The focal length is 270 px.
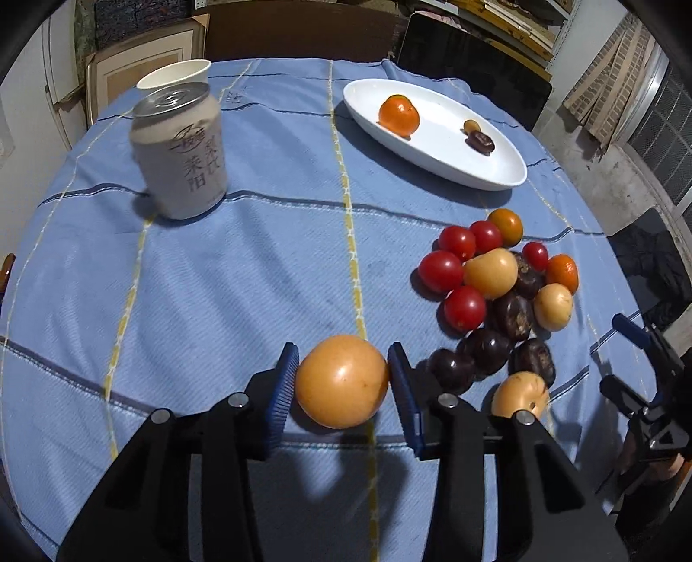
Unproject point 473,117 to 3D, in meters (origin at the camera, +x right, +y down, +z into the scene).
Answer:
(0.214, -0.273, 0.330)

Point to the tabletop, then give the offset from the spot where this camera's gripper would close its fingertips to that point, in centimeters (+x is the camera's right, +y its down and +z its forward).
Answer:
(259, 268), offset (-5.3, -4.5, 3.5)

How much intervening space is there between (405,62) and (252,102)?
1069mm

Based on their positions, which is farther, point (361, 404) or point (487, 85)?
point (487, 85)

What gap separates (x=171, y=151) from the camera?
4.65 inches

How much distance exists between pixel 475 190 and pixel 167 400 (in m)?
0.336

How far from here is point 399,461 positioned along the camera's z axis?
124mm

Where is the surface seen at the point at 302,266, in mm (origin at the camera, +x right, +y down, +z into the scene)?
(-25, -12, 171)

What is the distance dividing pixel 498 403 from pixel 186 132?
0.248 m

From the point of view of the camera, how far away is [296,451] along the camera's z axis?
0.118 m

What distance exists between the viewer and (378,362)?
0.110 meters

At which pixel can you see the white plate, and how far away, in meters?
(497, 172), 0.287 meters

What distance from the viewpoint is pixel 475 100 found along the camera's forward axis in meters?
0.477

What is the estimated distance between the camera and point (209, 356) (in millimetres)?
133

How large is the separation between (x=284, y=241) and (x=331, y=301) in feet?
0.175

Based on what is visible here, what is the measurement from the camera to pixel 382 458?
0.124 meters

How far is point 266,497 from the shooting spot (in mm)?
102

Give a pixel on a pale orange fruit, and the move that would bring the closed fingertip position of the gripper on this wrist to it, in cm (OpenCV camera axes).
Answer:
(341, 381), offset (0.0, 0.3, -3.0)

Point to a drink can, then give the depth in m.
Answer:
[179,151], 0.121 m

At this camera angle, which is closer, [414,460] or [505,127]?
[414,460]

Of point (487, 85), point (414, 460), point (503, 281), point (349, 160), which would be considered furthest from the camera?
point (487, 85)
